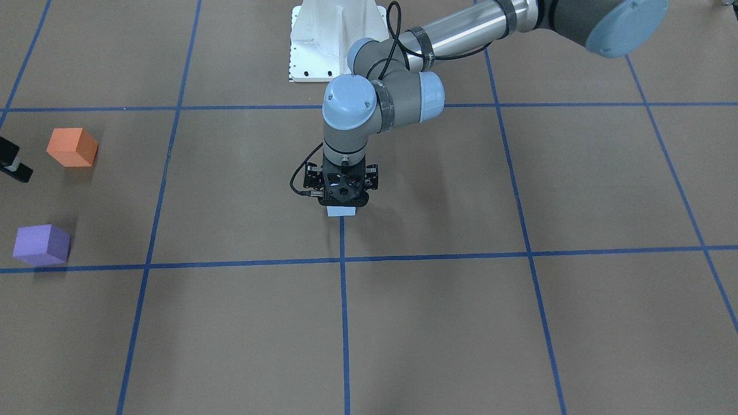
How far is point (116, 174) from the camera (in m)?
0.89
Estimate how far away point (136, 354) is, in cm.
74.2
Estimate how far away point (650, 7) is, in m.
0.62
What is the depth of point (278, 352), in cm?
75.3
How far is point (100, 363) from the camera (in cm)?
72.9
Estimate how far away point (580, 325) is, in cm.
80.4
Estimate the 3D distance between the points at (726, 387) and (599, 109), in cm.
66.4
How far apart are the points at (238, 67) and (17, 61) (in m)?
0.55
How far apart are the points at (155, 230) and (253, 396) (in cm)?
40.2
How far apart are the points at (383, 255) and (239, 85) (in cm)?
57.2
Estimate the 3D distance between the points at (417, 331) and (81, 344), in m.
0.64
